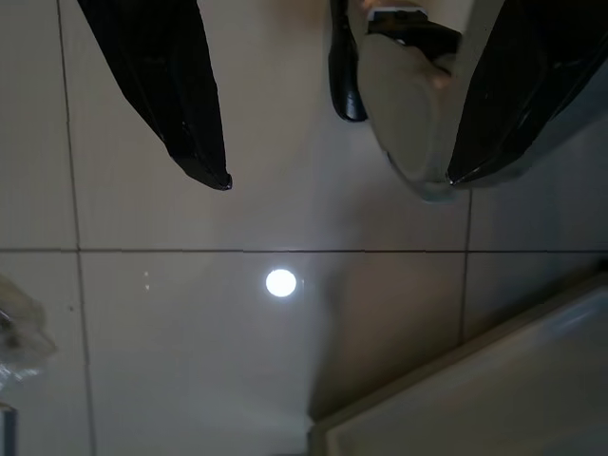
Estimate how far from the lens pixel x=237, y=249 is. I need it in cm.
59.1 cm.
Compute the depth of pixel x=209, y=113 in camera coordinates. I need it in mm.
90 mm.
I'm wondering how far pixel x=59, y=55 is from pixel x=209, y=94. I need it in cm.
58.6 cm.
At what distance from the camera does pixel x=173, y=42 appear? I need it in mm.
66 mm.
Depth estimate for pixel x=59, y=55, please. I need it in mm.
535 mm.
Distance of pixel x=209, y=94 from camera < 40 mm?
No.
